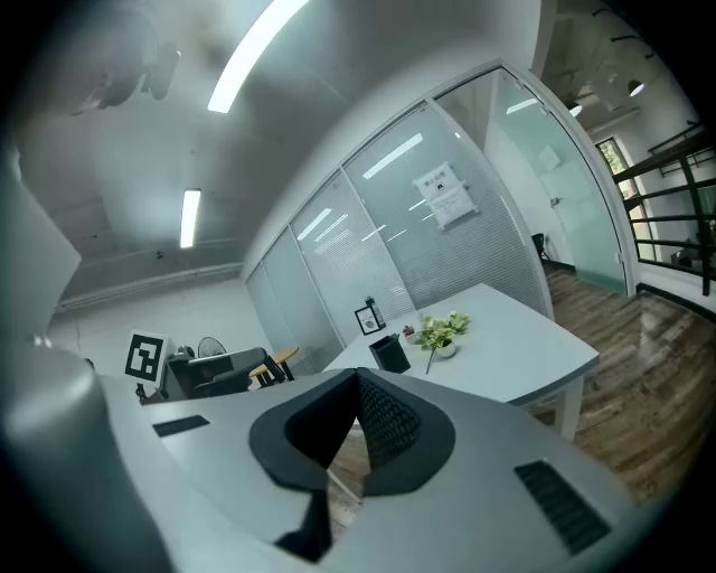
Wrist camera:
deeper of the spot at pixel 383,158 and the spot at pixel 271,158: The spot at pixel 271,158
farther target (the spot at pixel 340,184, the spot at pixel 468,331): The spot at pixel 340,184
distance camera to the spot at pixel 484,159: 1.0 meters
dist the spot at pixel 271,158 to the spot at pixel 468,331: 3.5 meters
the spot at pixel 339,144–the spot at pixel 408,149 distance: 0.9 meters
